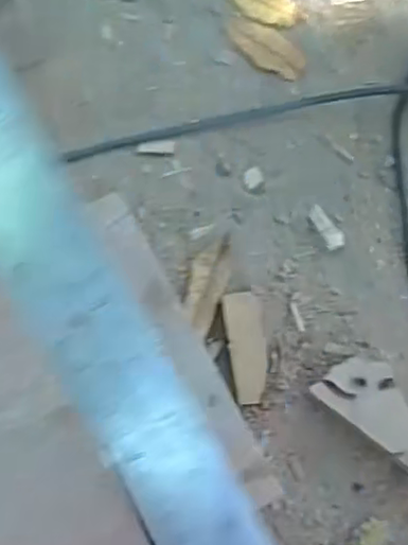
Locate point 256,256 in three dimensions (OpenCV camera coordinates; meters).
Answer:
(0.048, -0.015, 0.608)

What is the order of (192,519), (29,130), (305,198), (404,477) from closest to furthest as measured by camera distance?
(29,130)
(192,519)
(404,477)
(305,198)

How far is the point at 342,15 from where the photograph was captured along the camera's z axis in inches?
25.86

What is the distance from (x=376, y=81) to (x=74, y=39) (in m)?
0.296

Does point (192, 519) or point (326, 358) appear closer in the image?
point (192, 519)

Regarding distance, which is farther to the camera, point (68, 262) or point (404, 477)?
point (404, 477)

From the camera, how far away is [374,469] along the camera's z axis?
56.9 cm

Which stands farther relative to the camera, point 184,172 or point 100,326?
point 184,172

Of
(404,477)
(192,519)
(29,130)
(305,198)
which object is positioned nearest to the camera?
(29,130)

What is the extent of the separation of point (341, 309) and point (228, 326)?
0.344ft

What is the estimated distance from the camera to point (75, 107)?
61.8cm

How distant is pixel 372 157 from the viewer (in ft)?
2.055

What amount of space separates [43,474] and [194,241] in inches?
13.28

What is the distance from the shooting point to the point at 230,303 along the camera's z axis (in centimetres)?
57.9

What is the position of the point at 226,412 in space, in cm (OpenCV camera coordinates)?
(1.0, 6.5, 31.6)

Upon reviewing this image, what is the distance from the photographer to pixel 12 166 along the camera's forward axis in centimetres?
23.8

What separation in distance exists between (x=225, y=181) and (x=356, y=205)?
0.125 meters

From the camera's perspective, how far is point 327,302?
59.5 cm

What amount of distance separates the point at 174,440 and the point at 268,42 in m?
0.490

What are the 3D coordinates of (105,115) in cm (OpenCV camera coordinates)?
(-9.2, -14.8, 62.7)

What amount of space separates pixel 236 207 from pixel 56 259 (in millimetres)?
394

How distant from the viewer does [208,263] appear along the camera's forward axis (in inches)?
23.84

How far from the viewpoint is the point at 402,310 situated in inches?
23.57
